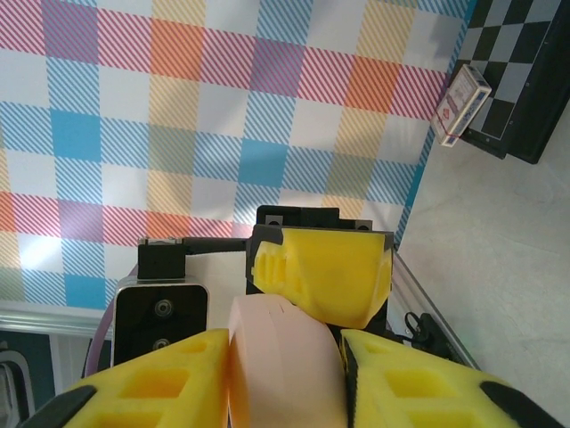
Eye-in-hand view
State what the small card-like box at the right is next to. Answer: The small box is next to the black-edged checkered board.
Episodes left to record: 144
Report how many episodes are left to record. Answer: 144 episodes
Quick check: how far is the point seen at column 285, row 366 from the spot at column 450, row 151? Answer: The distance is about 574 mm.
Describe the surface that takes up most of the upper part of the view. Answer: A multicoloured plaid tablecloth
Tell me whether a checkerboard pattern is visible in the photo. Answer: Yes, it is.
